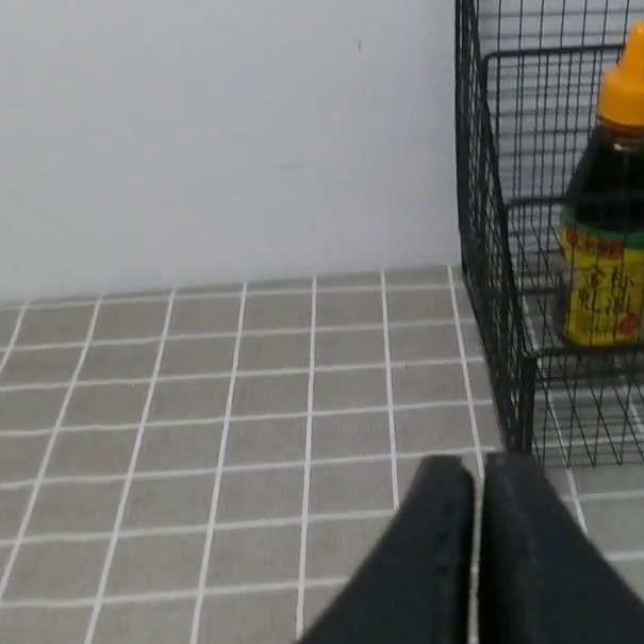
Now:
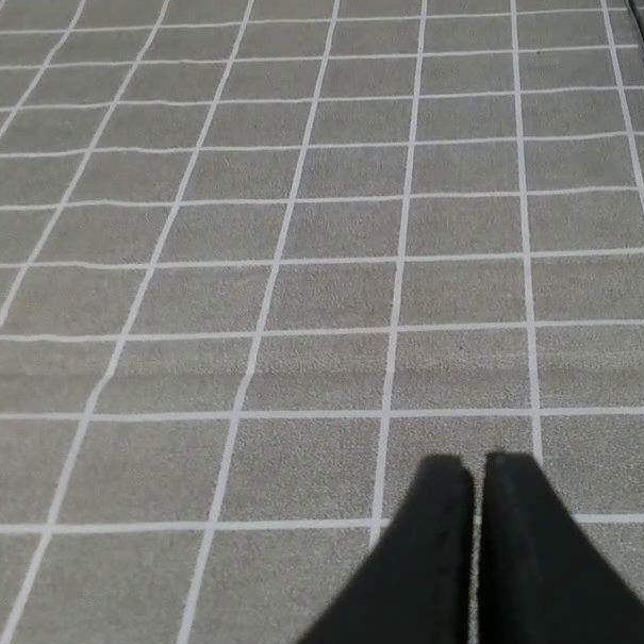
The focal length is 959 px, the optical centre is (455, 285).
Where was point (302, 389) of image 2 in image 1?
out of view
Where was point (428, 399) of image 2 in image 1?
out of view
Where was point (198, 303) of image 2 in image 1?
[139, 636]
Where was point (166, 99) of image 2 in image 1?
[101, 423]
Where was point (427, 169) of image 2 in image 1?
[320, 489]
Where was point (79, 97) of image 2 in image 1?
[25, 423]
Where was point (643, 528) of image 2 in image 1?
out of view
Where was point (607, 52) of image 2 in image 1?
[459, 366]
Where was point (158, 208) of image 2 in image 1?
[100, 539]
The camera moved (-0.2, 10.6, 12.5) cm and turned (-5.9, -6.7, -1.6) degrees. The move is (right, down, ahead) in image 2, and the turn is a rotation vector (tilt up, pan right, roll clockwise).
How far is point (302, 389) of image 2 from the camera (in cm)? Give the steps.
In image 1: out of view, so can't triangulate
Depth by eye ~ 32.5 cm
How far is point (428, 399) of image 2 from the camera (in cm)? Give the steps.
In image 1: out of view, so can't triangulate
Depth by eye ~ 31.9 cm
